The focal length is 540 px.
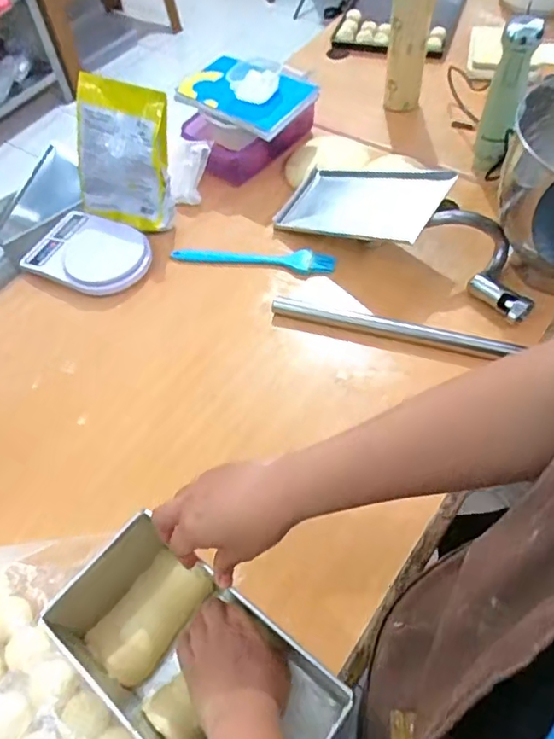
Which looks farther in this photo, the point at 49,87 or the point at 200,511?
the point at 49,87

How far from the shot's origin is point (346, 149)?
92.4 centimetres

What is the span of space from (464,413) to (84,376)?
533 millimetres

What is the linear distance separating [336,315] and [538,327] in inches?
10.32

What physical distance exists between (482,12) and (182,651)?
1.346m

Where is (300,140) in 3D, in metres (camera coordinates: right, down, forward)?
(0.038, -0.378, 0.905)

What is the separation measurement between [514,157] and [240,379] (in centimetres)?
45.4

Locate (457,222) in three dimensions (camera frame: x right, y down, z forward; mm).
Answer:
(241, -196, 735)

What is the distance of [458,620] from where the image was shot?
0.819 ft

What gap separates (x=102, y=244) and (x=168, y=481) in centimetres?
38.5

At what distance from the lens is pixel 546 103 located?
0.689m

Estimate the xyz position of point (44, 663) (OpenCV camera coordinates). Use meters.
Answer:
(-0.223, 0.282, 0.515)

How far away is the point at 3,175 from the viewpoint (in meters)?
2.122

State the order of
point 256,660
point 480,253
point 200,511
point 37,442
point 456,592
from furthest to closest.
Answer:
point 480,253 → point 37,442 → point 256,660 → point 200,511 → point 456,592

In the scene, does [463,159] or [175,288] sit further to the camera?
[463,159]

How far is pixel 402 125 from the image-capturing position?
95.2 cm

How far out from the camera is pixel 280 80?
85.3 cm

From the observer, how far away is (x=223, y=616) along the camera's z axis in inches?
19.31

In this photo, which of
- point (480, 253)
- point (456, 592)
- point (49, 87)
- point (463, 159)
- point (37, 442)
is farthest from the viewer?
point (49, 87)

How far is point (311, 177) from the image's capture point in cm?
86.9

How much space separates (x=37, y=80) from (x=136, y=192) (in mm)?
1704

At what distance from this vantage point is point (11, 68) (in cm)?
209.1

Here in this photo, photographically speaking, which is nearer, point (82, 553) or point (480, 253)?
point (82, 553)
